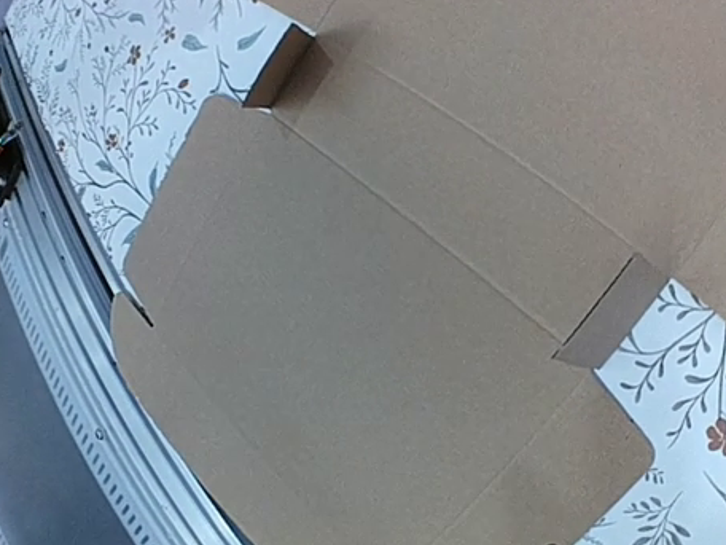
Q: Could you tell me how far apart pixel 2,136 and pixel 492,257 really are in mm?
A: It's about 557 mm.
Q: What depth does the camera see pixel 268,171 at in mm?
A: Pixel 268,171 sits about 345 mm away.
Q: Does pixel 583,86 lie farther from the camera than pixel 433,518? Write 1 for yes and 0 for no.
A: 0
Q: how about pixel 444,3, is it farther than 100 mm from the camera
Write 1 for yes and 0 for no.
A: 1
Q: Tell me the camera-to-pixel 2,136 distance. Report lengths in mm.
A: About 516 mm from the camera.
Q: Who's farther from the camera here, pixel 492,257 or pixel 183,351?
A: It's pixel 183,351.
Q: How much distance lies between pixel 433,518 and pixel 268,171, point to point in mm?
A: Around 237 mm, point to point.
